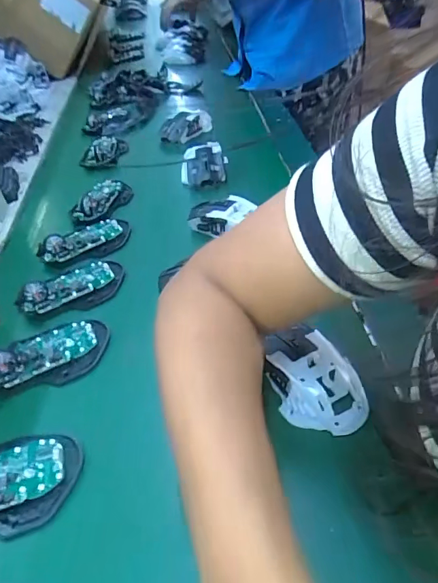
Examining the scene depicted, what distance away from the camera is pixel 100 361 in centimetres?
40.7

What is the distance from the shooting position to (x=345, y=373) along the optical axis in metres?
0.341

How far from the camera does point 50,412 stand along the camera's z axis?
0.376m

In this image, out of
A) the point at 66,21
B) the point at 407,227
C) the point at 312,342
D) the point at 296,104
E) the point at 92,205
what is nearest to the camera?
the point at 407,227

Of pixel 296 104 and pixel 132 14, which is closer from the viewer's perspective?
pixel 296 104

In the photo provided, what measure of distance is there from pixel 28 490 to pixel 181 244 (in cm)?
35.7

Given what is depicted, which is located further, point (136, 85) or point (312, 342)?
point (136, 85)

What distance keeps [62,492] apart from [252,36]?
86.0 centimetres

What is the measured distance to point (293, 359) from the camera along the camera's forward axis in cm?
34.7

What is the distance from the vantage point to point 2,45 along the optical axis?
1009 mm

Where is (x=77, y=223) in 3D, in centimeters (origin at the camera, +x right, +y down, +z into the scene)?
(-19.3, -9.2, 59.2)

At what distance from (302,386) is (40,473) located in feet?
0.685

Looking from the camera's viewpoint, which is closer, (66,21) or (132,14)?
(66,21)

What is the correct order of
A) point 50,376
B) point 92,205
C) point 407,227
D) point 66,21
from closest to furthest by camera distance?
point 407,227 → point 50,376 → point 92,205 → point 66,21

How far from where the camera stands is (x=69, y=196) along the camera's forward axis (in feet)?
2.807

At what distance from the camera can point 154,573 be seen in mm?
293

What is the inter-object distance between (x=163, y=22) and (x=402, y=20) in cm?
126.2

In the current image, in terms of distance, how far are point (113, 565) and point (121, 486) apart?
51mm

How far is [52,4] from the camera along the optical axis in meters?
1.013

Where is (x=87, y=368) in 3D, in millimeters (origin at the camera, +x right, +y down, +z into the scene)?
(-122, 72, 402)

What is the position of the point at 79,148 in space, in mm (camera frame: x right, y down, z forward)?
(-269, -276, 835)

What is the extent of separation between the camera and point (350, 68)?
2.838 ft

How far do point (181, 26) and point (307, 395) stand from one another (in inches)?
49.44
